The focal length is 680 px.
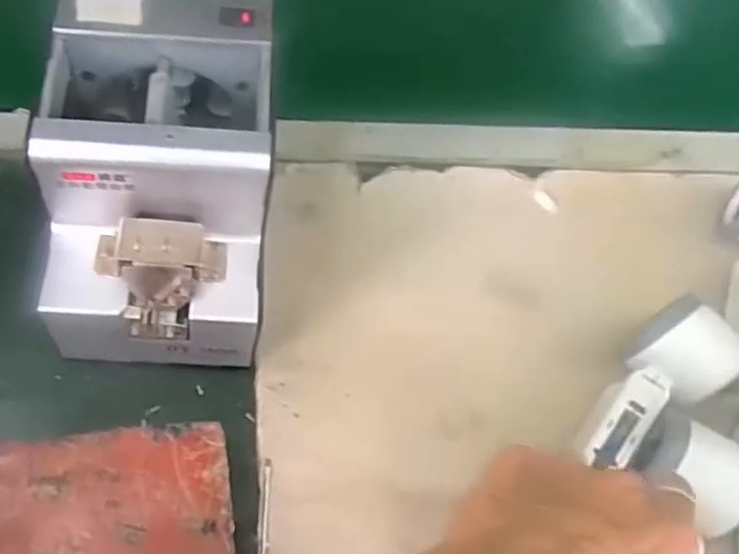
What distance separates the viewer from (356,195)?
510mm

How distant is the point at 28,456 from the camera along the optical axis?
338 mm

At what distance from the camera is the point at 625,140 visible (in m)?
0.588

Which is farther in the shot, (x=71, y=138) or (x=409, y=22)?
(x=409, y=22)

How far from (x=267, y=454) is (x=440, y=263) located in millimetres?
185

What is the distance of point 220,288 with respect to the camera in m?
0.371

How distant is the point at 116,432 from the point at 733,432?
0.387m

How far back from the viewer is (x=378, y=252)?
495mm

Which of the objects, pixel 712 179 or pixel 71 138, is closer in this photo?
pixel 71 138

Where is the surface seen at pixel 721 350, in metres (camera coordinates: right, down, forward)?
(0.207, 0.045, 0.461)

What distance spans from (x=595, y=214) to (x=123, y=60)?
1.159ft

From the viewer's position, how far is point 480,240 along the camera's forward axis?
1.692ft

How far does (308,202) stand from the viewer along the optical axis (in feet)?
1.641

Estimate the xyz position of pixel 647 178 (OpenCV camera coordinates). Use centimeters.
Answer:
(20.5, -7.5, 57.0)

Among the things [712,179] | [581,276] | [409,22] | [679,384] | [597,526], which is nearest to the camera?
[597,526]

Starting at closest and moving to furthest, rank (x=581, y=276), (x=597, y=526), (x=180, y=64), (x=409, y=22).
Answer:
(x=597, y=526), (x=180, y=64), (x=581, y=276), (x=409, y=22)

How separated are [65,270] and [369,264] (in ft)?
0.701

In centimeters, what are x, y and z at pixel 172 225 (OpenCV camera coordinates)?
(-10.6, -2.8, 35.2)

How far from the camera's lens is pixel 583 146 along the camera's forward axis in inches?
22.52

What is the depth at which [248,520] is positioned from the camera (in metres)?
0.392

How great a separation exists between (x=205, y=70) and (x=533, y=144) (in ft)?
0.915

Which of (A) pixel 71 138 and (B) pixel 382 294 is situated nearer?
(A) pixel 71 138

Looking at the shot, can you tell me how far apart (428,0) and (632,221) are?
19.39 inches
